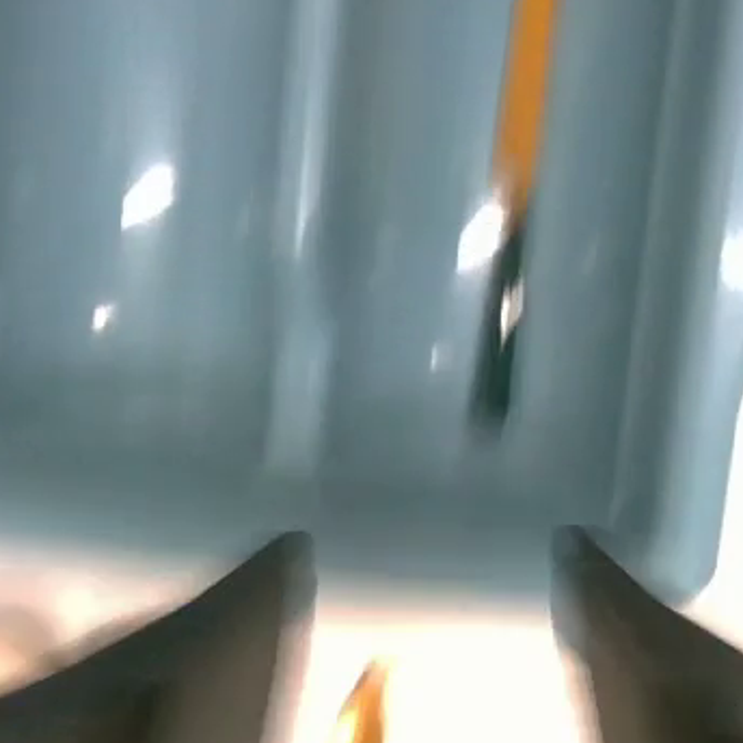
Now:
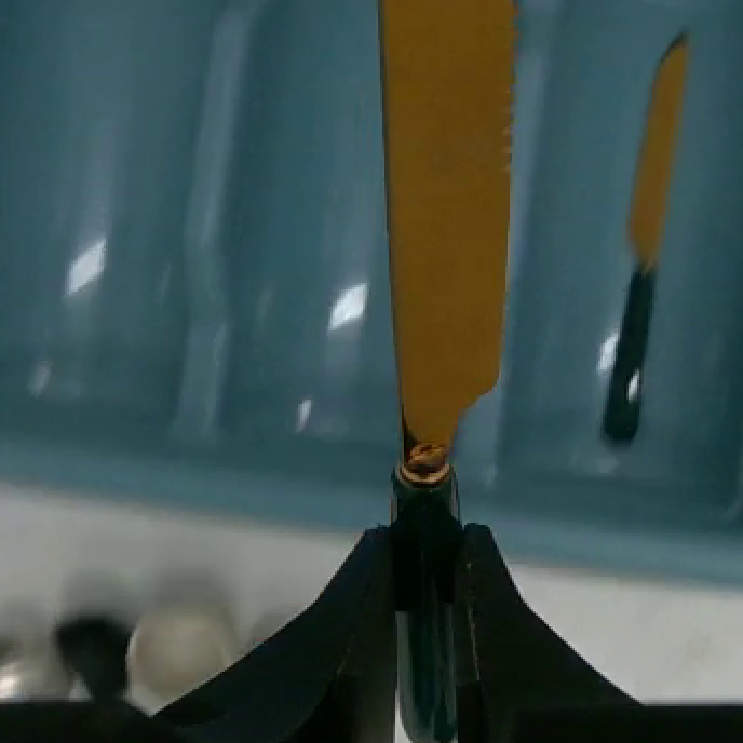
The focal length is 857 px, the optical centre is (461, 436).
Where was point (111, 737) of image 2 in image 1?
on the gripper
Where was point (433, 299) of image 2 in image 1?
moved
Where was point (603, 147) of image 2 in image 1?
[459, 49]
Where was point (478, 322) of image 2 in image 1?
moved
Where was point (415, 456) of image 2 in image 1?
moved
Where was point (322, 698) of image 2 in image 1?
on the gripper
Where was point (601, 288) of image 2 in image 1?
[462, 232]
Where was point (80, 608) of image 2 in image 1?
out of view
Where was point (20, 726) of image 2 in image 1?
on the gripper
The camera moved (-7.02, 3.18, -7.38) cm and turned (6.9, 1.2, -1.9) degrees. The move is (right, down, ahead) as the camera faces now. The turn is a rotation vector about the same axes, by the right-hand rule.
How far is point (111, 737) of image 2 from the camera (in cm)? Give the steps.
Match in image 1: it moves with the camera, so can't triangulate
Estimated depth ≈ 3.3 cm
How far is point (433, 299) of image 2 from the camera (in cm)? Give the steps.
Match in image 1: it moved, so can't triangulate
Estimated depth ≈ 10.8 cm
